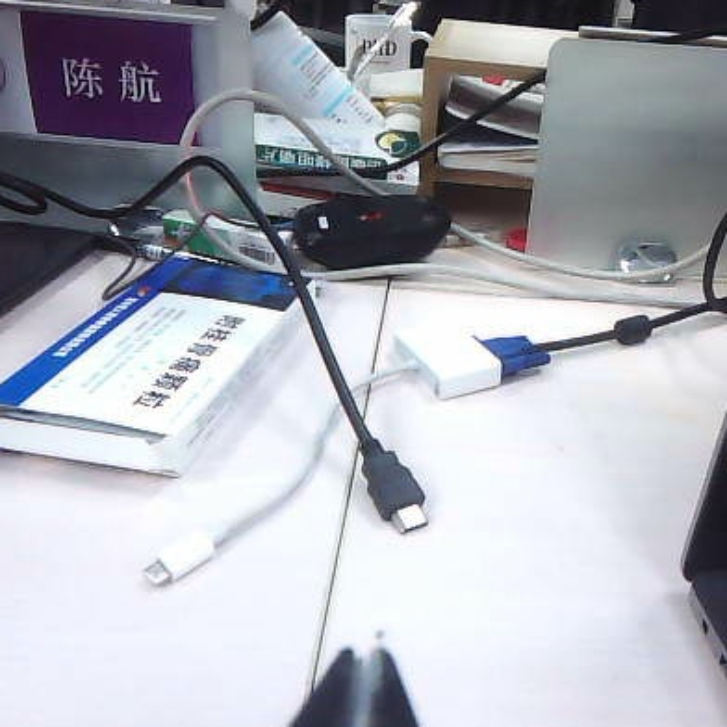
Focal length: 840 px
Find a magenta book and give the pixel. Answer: I can't see the magenta book here.
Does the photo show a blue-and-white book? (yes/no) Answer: yes
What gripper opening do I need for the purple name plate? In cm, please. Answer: Maybe 7.7 cm.
